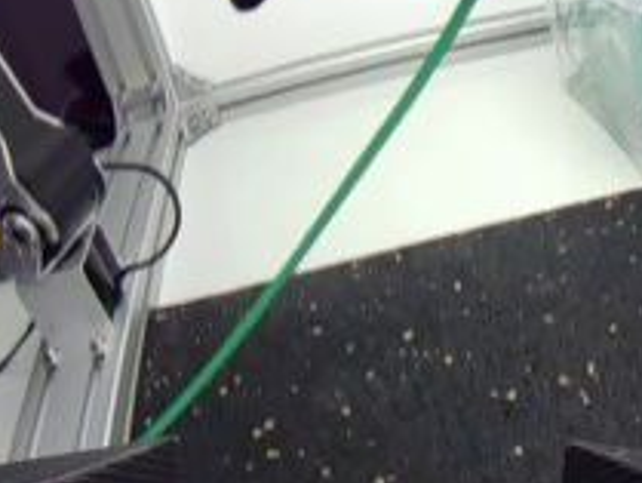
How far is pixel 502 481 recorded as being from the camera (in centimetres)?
34.1

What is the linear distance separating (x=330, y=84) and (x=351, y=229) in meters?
0.30

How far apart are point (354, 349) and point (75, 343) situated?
20.5cm

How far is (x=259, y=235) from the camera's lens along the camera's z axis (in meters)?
0.61

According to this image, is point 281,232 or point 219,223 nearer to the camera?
point 281,232

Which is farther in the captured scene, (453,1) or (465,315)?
(453,1)

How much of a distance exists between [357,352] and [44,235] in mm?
216

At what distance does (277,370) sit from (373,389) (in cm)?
6.9

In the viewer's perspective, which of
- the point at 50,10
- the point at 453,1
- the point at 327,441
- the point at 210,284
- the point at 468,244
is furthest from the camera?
the point at 50,10

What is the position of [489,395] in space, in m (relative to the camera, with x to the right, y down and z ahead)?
(0.097, 0.089, 0.390)

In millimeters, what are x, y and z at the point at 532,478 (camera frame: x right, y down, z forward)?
(109, 123, 336)

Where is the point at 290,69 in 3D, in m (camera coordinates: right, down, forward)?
(-0.039, -0.207, 0.823)

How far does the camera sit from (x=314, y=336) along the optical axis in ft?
1.54

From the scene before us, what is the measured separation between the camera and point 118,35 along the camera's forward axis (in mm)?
762

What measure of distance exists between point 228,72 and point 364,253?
0.40 metres

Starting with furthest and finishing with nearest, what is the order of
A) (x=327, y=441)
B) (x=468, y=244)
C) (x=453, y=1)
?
(x=453, y=1) → (x=468, y=244) → (x=327, y=441)

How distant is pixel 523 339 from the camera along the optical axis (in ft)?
1.37

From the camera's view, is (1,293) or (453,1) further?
(453,1)

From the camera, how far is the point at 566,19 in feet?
2.00

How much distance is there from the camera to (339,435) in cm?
39.5

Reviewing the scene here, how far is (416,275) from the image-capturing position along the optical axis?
49.4cm

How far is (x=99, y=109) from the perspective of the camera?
873 mm

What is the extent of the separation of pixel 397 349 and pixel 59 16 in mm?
2727
